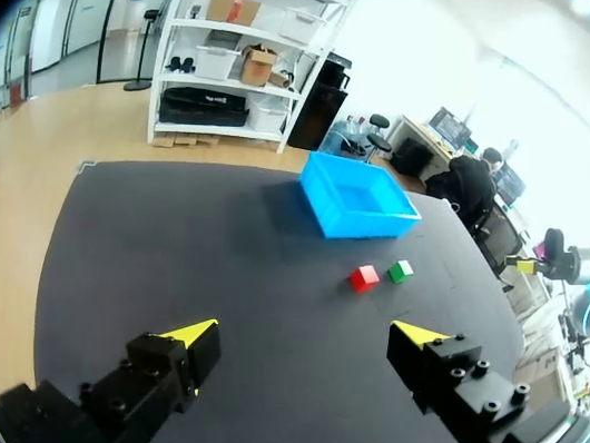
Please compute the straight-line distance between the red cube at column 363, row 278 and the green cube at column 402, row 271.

10.0 cm.

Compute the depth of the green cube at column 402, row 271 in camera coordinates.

38.1 cm.

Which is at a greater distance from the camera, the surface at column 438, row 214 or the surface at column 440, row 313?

The surface at column 438, row 214.

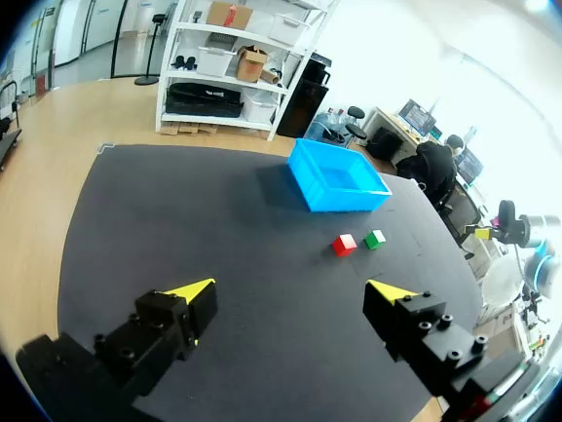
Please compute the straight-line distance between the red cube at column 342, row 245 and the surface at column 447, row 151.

197.8 cm.

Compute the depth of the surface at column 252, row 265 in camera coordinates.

29.3 cm.

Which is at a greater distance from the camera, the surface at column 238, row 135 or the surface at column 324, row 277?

The surface at column 238, row 135.

